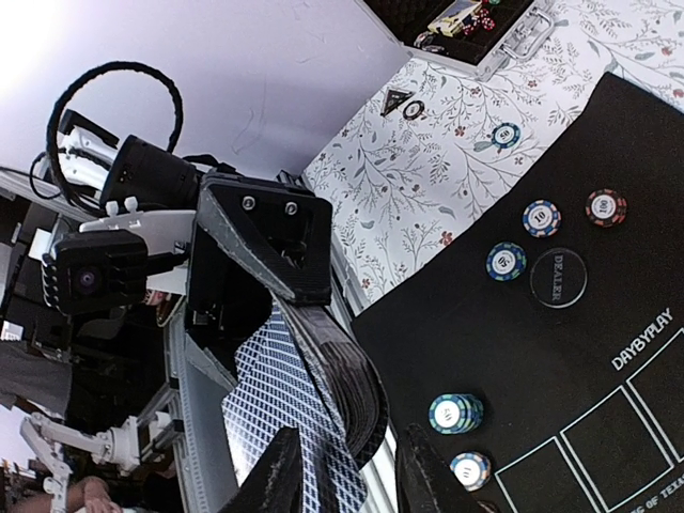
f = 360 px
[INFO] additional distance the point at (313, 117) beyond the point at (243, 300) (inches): 20
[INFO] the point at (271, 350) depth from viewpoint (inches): 5
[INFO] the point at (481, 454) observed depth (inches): 12
